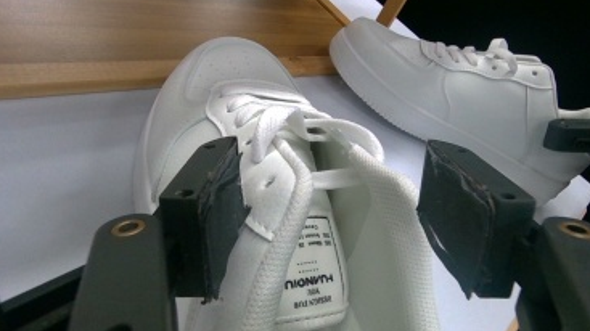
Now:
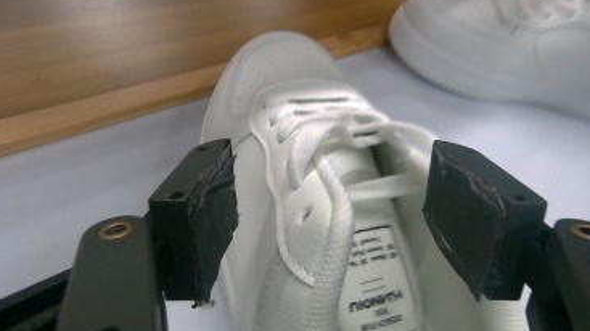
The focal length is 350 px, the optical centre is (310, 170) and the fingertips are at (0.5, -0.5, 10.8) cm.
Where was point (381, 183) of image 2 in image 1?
[323, 176]
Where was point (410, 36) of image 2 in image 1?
[349, 51]
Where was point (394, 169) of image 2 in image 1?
[333, 164]
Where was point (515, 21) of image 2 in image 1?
[432, 56]
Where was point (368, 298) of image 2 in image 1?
[303, 277]
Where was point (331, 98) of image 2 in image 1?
[285, 99]
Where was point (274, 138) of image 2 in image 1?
[231, 123]
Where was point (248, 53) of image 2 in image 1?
[206, 50]
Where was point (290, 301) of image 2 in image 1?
[245, 255]
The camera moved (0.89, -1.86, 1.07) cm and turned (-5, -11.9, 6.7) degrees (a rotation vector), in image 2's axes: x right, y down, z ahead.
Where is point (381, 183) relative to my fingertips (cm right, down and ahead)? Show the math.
In image 1: (323, 176)
Lens distortion: small
Corrected for the turn = (323, 176) rotated by (5, 11.9, -6.7) degrees = (396, 139)
Parallax in y = 139 - 183 = -44 px
Pixels from centre = 139 - 170 = -31 px
Depth = (focal length · move down - pixels from centre · move ahead) / parallax = (350 · (-1.86) - (-31) · 1.07) / (-44) = (-651 - (-33.17)) / (-44) = -617.83 / (-44) = 14.0 cm
Right of the camera = (x - centre x) · depth / focal length = (381 - 310) · 14.0 / 350 = 2.8 cm
Down from the camera = (y - centre y) · depth / focal length = (183 - 170) · 14.0 / 350 = 0.5 cm
From the fingertips = (right, down, depth) - fingertips = (2.8, 0.5, 14.0) - (0.5, -0.5, 10.8) = (2.3, 1.0, 3.2) cm
Would the fingertips close on that exact spot? no
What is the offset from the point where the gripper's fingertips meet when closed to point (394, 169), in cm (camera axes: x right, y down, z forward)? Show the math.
In image 1: (333, 164)
Lens distortion: small
Corrected for the turn = (333, 164) rotated by (5, 11.9, -6.7) degrees = (406, 125)
Parallax in y = 125 - 169 = -44 px
Pixels from centre = 125 - 170 = -45 px
Depth = (focal length · move down - pixels from centre · move ahead) / parallax = (350 · (-1.86) - (-45) · 1.07) / (-44) = (-651 - (-48.15)) / (-44) = -602.85 / (-44) = 13.7 cm
Right of the camera = (x - centre x) · depth / focal length = (394 - 310) · 13.7 / 350 = 3.3 cm
Down from the camera = (y - centre y) · depth / focal length = (169 - 170) · 13.7 / 350 = 0.0 cm
From the fingertips = (right, down, depth) - fingertips = (3.3, 0.0, 13.7) - (0.5, -0.5, 10.8) = (2.8, 0.5, 2.9) cm
Would the fingertips close on that exact spot? no
